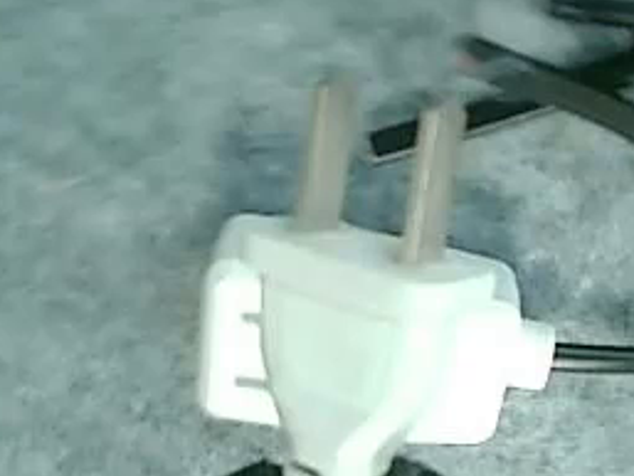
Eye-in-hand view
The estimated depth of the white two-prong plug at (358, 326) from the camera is 12.7 centimetres.
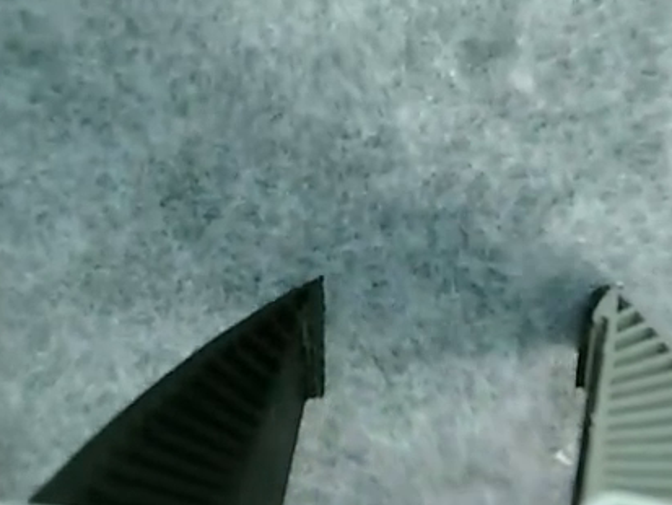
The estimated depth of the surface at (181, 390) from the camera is 10.3 centimetres.
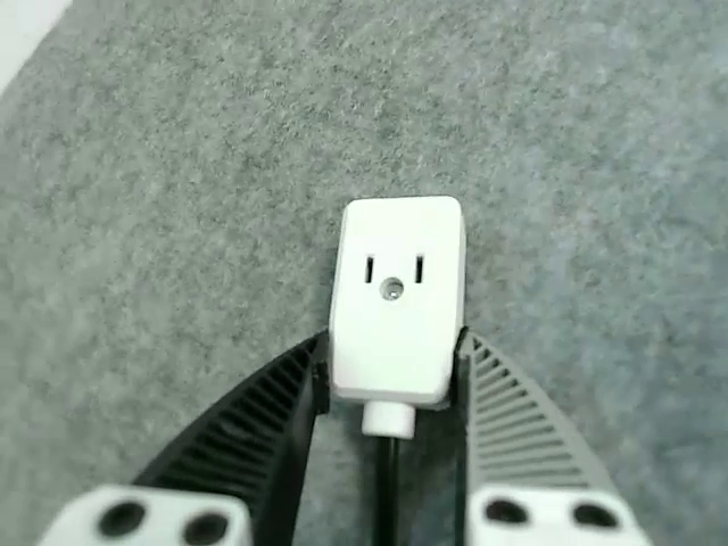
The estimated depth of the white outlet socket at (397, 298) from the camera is 12.1 centimetres.
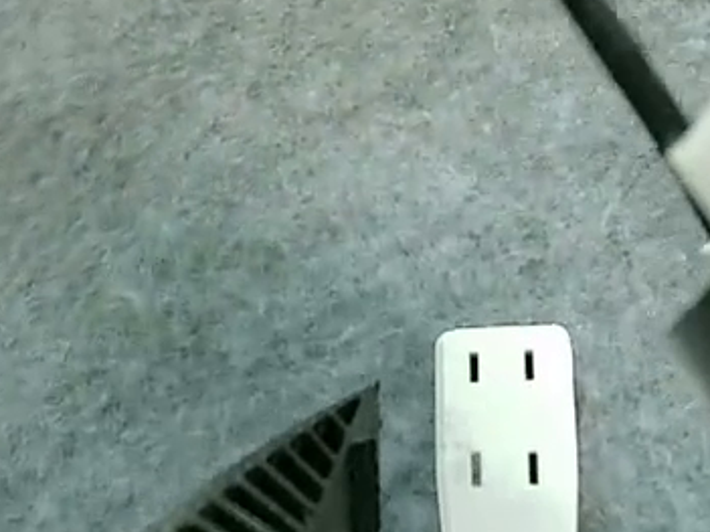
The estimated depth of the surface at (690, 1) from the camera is 24.6 centimetres.
